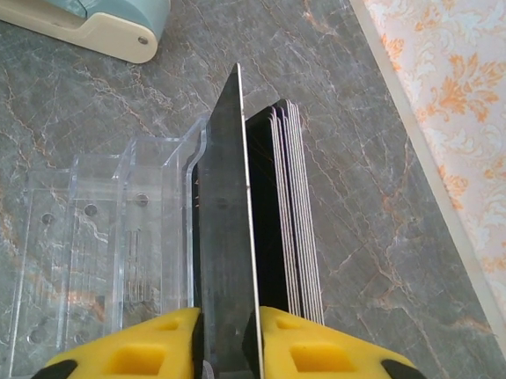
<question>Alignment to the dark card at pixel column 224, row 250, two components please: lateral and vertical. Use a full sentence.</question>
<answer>Aiming the tool tip at the dark card at pixel column 224, row 250 without moving forward requires 1 millimeter to the left and 13 millimeters up.</answer>
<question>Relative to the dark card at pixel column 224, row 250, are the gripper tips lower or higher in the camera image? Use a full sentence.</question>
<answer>In the camera image, the gripper tips appear lower than the dark card at pixel column 224, row 250.</answer>
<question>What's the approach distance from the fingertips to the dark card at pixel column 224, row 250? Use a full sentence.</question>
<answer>Only counting the approach direction, the dark card at pixel column 224, row 250 is forward of the fingertip plane by 16 millimeters.</answer>
